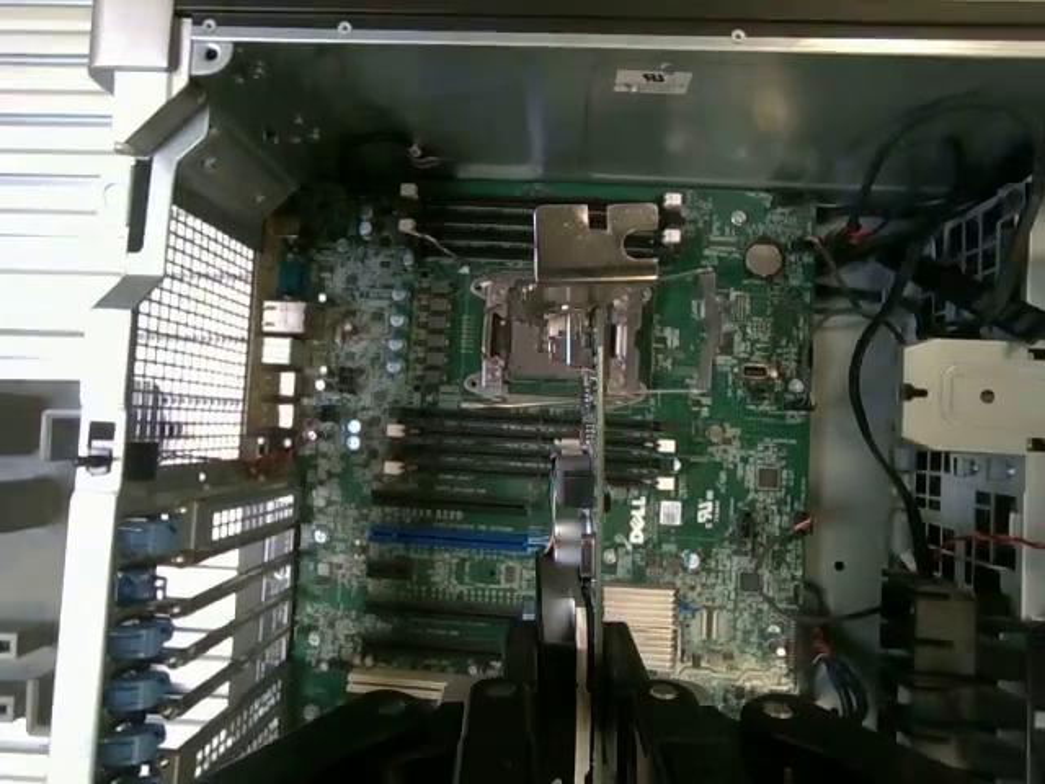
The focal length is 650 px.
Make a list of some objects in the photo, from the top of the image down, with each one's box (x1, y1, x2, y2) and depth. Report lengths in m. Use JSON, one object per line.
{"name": "green motherboard", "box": [281, 181, 815, 717], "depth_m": 0.364}
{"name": "black cable", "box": [847, 242, 934, 577], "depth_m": 0.332}
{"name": "black cable", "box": [753, 531, 882, 626], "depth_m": 0.350}
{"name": "black cable", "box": [829, 653, 870, 724], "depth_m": 0.343}
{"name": "black cable", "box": [816, 655, 857, 719], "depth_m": 0.339}

